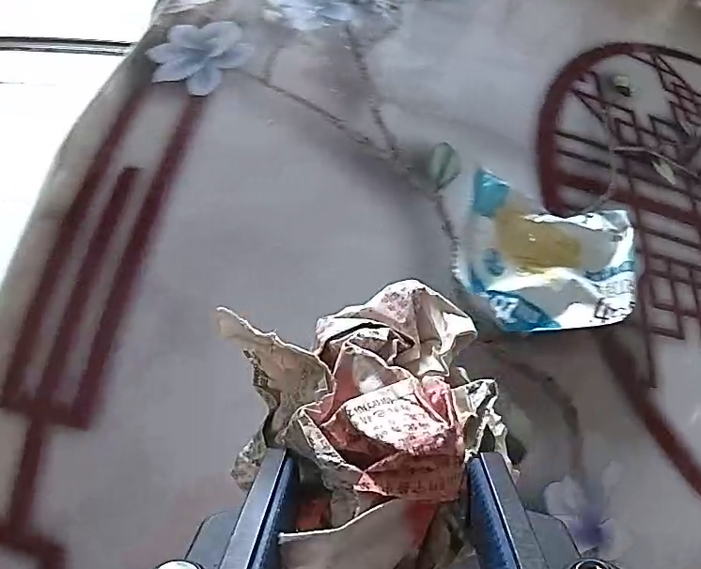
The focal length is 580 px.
Operator: Is point [694, 443] at a shallower depth than point [19, 6]?
Robot: Yes
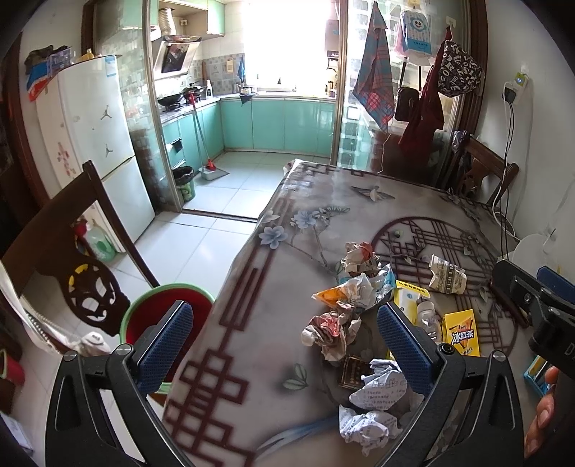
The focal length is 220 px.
Operator: Is point [132, 183] at a shallower depth than point [173, 183]?
Robot: Yes
